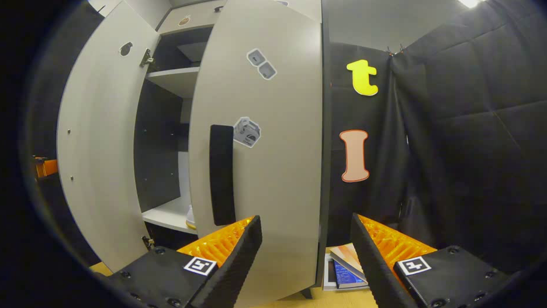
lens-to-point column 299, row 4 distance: 36.3 cm
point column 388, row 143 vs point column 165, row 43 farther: Point column 388, row 143
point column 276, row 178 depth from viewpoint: 35.4 cm
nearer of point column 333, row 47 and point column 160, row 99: Point column 160, row 99
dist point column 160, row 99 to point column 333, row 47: 103.0 cm
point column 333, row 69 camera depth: 94.7 cm
